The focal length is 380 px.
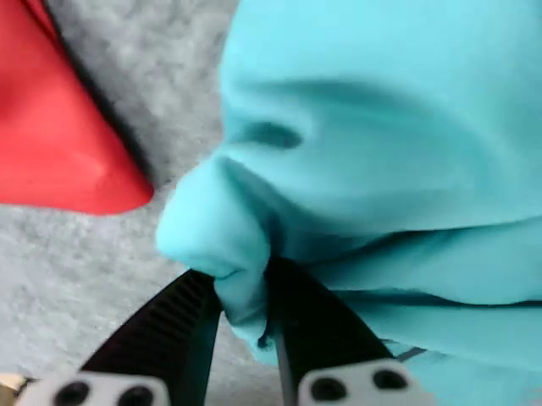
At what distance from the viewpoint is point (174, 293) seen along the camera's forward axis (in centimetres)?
10.5

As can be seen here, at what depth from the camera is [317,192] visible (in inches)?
4.24

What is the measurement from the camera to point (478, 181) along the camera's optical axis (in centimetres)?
10.4

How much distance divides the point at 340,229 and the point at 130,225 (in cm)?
7.9

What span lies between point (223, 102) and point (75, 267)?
108mm

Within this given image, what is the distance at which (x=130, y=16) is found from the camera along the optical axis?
0.10 m

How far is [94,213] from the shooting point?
0.409 ft

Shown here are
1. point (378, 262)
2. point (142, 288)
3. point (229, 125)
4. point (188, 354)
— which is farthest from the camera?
point (142, 288)

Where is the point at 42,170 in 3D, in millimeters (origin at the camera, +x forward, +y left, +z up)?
(110, 62, 8)

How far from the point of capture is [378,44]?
0.294ft

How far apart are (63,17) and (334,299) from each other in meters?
0.10

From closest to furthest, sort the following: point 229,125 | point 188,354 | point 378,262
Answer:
point 188,354
point 229,125
point 378,262

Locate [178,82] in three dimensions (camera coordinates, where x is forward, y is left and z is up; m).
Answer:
(0.108, 0.023, 0.033)

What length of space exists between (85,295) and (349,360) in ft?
0.45

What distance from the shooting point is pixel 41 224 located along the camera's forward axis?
14.9 centimetres

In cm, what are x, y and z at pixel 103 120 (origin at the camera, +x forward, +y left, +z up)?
(10.4, 4.2, 2.1)

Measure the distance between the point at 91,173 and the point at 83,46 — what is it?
3.4cm

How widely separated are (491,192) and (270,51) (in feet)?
0.23

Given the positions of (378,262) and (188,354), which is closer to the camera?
(188,354)

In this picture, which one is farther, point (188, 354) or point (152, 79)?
point (152, 79)

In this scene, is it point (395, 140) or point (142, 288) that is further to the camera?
point (142, 288)

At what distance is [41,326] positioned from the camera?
199mm

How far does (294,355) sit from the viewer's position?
0.271ft
